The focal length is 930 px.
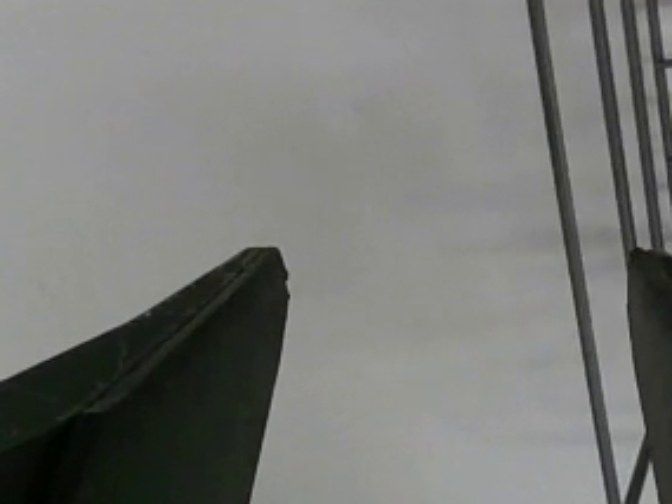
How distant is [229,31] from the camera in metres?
0.306

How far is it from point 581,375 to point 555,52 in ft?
0.375

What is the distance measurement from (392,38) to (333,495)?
0.599ft

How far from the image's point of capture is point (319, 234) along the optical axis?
324 mm

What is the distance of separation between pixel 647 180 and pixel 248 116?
135 mm

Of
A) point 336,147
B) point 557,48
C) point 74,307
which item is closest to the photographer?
point 557,48

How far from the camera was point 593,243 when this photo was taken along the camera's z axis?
291mm

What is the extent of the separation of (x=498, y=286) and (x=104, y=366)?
22.4cm

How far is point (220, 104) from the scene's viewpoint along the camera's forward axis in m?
0.318

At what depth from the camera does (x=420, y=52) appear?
0.940 ft

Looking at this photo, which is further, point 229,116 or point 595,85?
point 229,116

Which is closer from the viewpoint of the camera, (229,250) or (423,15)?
(423,15)

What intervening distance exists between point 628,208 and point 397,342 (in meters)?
0.100

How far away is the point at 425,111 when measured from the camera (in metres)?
0.294

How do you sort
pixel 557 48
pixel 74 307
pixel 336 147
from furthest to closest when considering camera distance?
pixel 74 307
pixel 336 147
pixel 557 48

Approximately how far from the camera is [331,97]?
0.303 m

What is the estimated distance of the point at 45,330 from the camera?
0.381 m

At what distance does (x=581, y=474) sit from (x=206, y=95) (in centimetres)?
19.0

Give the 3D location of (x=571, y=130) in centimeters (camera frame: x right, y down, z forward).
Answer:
(7.4, -3.8, 27.8)

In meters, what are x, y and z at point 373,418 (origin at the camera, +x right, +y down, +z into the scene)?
(0.015, 0.062, 0.348)

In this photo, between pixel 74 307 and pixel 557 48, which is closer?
pixel 557 48

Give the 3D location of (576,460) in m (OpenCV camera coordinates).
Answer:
(0.087, 0.076, 0.328)

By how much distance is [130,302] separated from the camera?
1.188 feet
